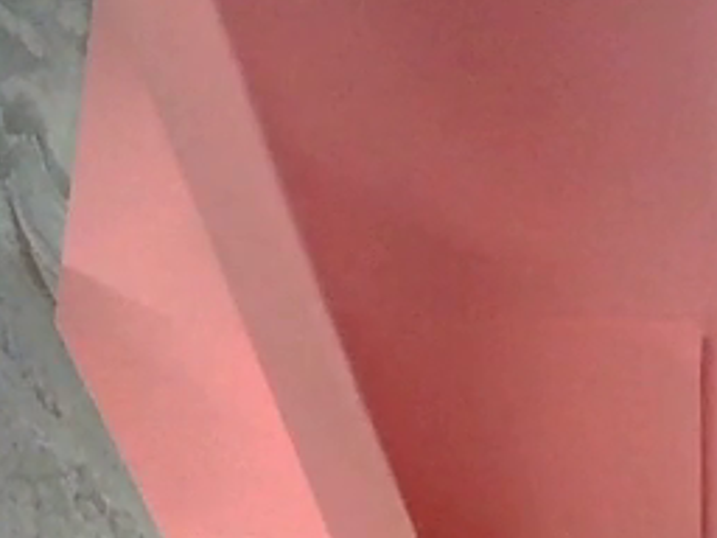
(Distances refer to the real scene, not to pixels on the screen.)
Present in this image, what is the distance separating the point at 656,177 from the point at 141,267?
7.2 cm

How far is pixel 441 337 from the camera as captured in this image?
0.323ft

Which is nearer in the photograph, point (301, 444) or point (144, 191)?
point (301, 444)

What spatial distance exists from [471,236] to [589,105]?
1.6 cm

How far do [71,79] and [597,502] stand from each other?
0.106 m

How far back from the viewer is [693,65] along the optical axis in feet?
0.277

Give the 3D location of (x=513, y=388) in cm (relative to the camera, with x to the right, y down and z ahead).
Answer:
(1.3, 1.0, 9.2)

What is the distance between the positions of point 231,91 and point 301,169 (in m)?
0.015

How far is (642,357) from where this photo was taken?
0.084 m

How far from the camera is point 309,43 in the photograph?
11.4 cm

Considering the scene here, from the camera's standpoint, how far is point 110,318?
0.142m

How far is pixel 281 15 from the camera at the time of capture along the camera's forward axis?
117 mm

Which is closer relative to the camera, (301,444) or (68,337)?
(301,444)

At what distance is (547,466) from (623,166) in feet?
0.082

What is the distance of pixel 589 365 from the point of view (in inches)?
3.42

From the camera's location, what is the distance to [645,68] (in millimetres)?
87

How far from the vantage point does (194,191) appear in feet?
0.420

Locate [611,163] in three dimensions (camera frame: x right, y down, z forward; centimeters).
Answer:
(2.0, -0.8, 8.8)

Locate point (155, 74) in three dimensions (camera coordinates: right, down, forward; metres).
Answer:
(-0.025, -0.024, 0.137)
